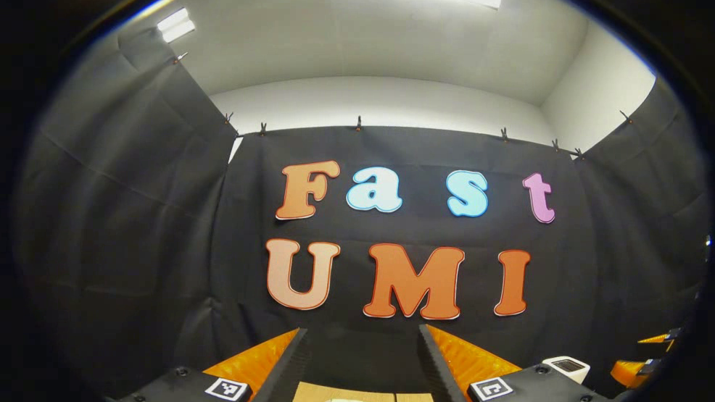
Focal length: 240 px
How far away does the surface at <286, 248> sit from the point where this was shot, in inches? roughly 35.0 in
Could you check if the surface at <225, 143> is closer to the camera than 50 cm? nope
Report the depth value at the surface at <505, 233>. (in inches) roughly 30.0 in
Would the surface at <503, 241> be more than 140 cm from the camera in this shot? nope
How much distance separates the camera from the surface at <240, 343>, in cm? roughly 72.9 cm
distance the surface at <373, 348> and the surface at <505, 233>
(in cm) roughly 70.4 cm
